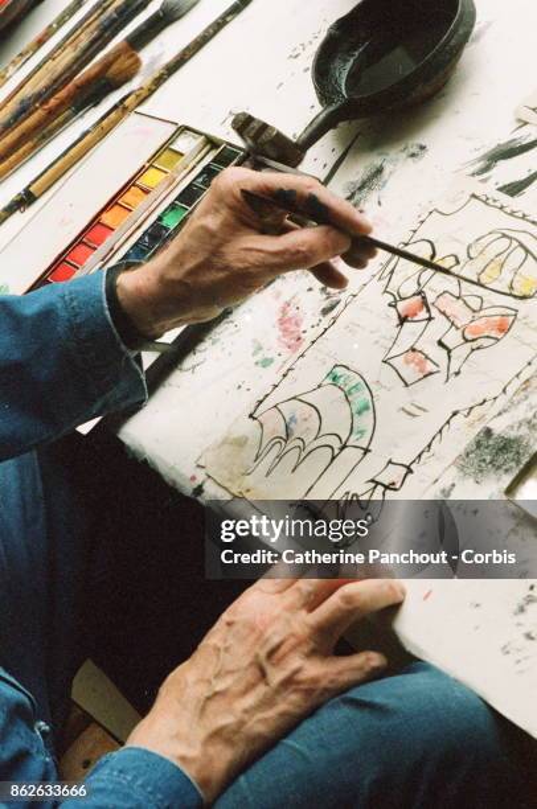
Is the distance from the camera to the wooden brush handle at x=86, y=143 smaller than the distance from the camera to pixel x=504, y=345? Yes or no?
no
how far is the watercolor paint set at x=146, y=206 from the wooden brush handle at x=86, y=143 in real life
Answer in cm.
around 13.0 centimeters
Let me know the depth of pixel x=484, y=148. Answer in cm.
around 74.0 centimeters
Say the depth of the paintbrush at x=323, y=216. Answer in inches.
around 25.7 inches
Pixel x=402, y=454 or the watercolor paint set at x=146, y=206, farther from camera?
the watercolor paint set at x=146, y=206
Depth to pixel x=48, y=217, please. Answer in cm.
around 87.5 centimeters
